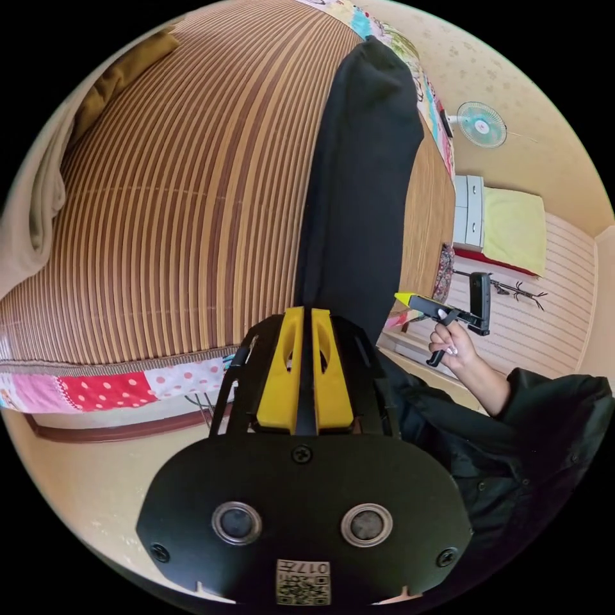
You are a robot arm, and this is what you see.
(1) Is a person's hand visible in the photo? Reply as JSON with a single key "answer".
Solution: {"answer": "yes"}
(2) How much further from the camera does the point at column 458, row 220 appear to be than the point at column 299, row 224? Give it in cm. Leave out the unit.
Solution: 140.9
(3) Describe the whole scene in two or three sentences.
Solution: A gripper is held over a bed covered with a striped mat, with a long piece of dark fabric lying across it. A person in dark clothing holds a second gripper device on the right. Household furnishings and pale walls are visible around the bed.
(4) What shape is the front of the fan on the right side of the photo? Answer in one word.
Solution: Round
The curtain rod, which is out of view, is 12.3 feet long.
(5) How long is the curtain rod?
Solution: The curtain rod is 12.3 feet long.
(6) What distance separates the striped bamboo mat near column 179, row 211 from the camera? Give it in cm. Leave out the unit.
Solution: 13.0
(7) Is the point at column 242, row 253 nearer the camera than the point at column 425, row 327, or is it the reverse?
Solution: point at column 242, row 253
